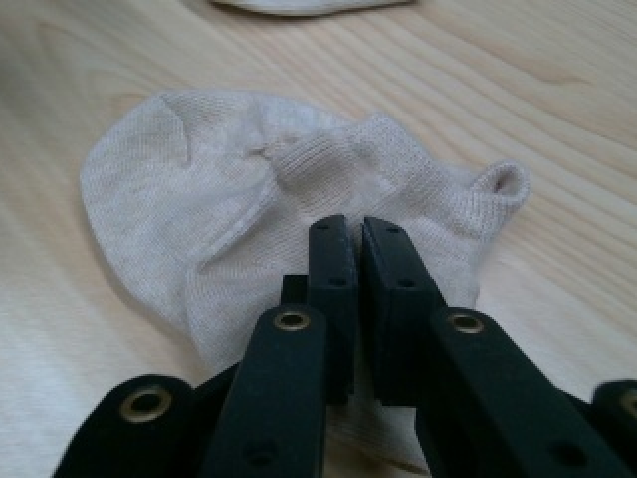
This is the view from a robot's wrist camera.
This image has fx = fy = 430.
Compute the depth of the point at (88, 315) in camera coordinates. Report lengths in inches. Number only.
4.1

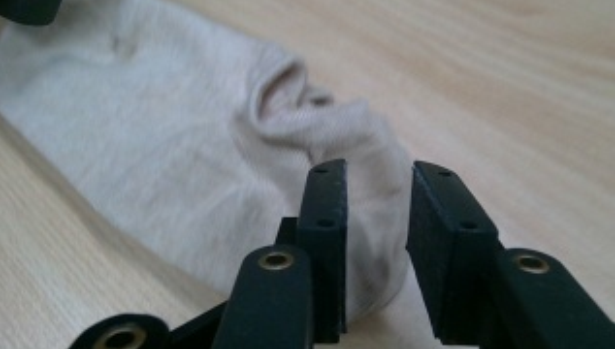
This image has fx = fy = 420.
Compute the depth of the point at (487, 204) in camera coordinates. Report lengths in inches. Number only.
5.6

